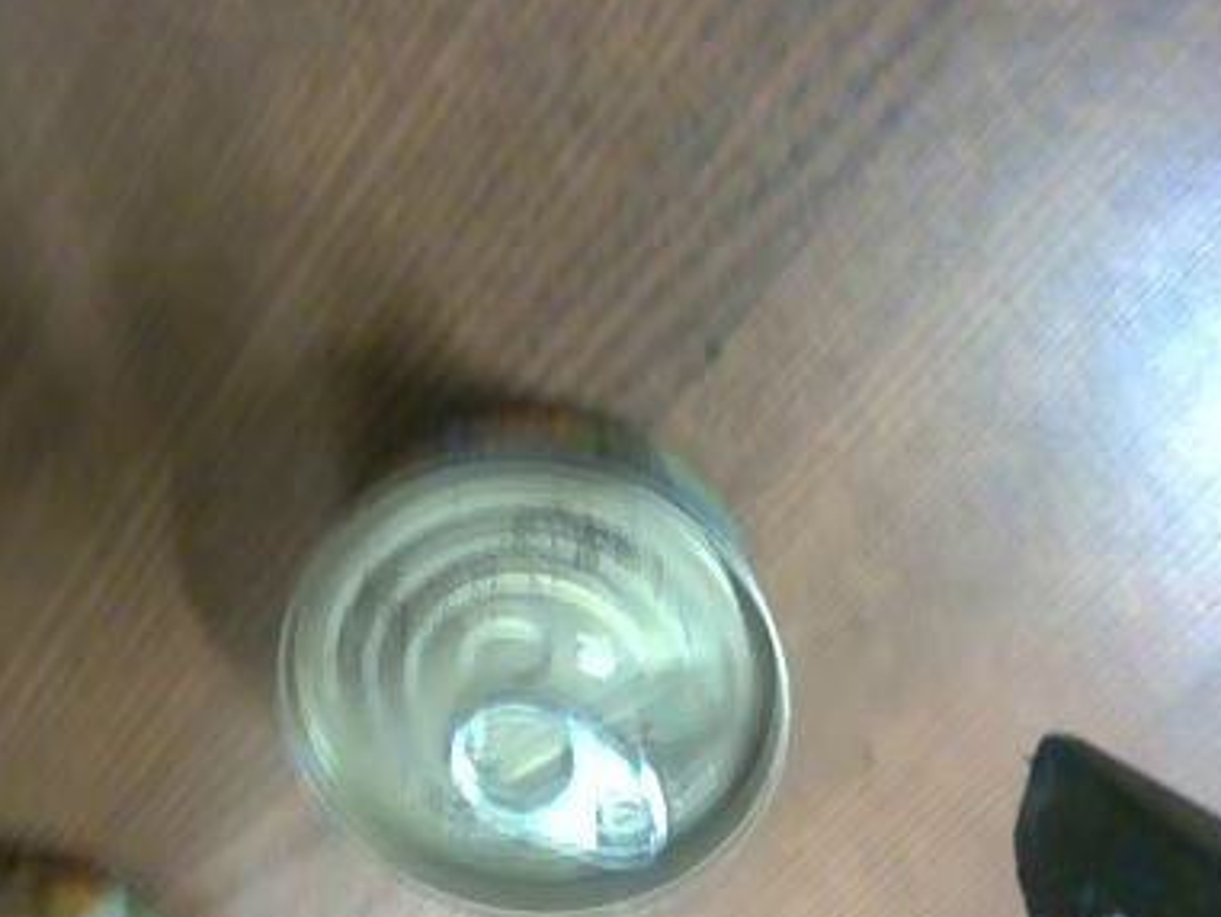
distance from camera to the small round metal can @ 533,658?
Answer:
Roughly 6.0 in.
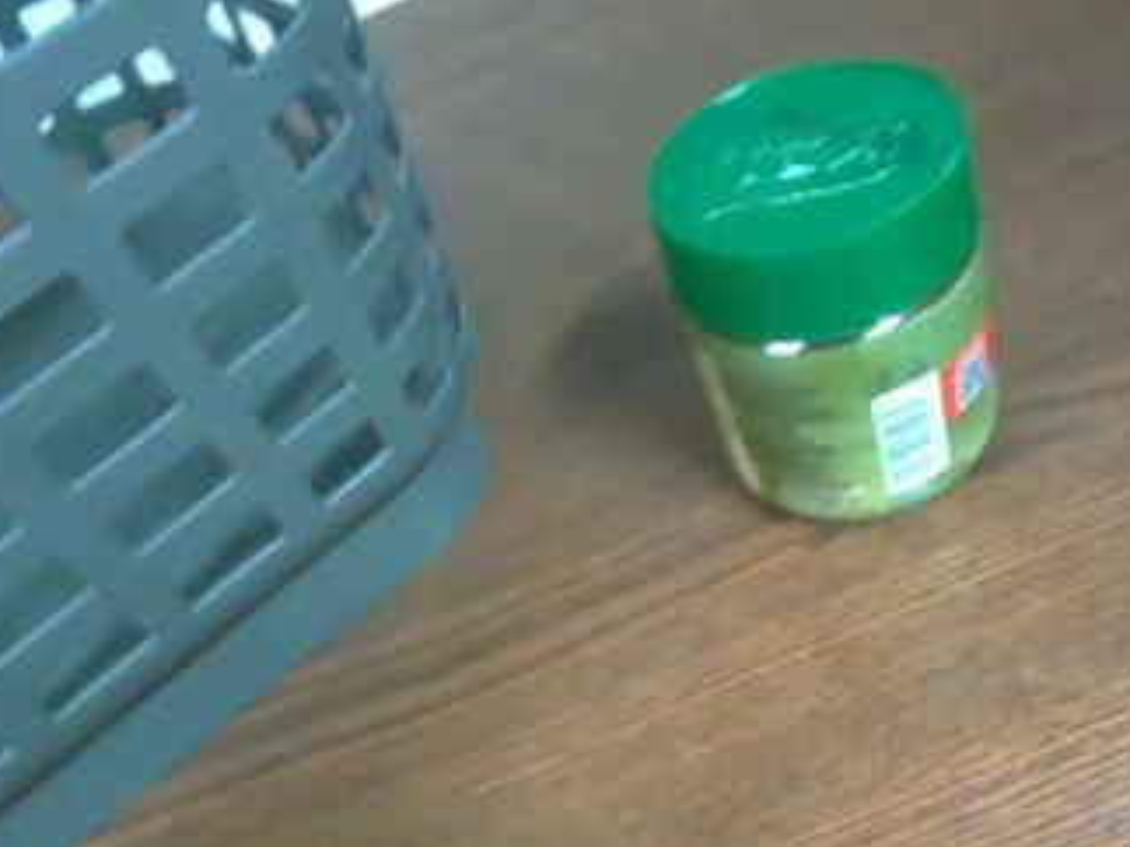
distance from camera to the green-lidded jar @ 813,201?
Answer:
Roughly 8.7 in.
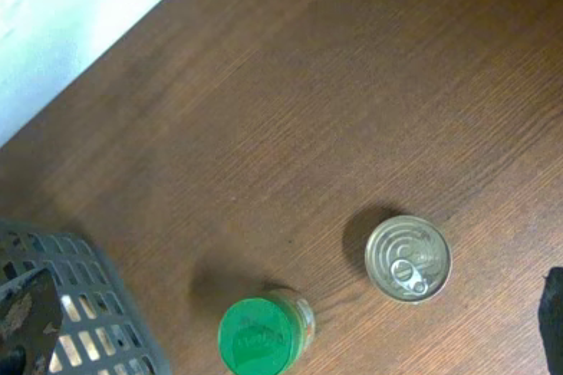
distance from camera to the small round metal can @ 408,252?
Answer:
Roughly 16.4 in.
